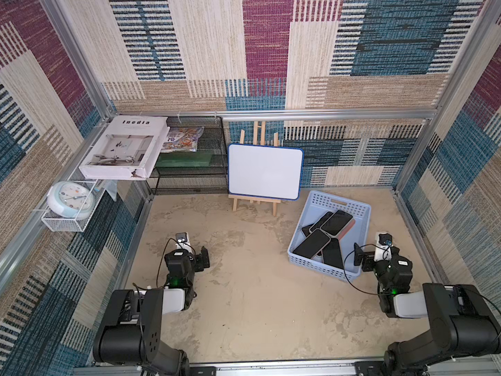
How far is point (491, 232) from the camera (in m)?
0.766
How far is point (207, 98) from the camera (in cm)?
92.0
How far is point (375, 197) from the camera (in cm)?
120.5
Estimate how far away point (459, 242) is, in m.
0.896
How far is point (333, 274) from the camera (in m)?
0.930
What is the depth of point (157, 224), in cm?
111.6
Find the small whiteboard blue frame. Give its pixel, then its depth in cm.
(273, 165), 139.2 cm
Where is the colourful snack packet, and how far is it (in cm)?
(185, 139), 85.8 cm
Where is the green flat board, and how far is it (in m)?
(199, 158), 1.086 m
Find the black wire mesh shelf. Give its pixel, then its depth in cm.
(203, 171), 117.0 cm
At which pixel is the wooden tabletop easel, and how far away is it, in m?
(274, 202), 1.090 m
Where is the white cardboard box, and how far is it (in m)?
(129, 147), 0.766 m
